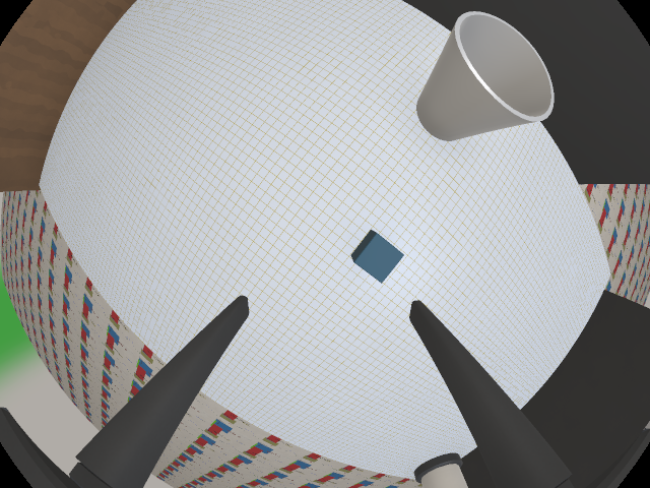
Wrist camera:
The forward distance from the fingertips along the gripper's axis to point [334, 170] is 9.4cm.
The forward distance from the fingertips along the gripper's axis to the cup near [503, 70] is 2.8cm.
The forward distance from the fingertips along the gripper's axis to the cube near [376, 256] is 6.1cm.
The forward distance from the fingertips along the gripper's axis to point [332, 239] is 9.0cm.
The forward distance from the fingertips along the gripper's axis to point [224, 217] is 9.1cm.
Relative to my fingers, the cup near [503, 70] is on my right.
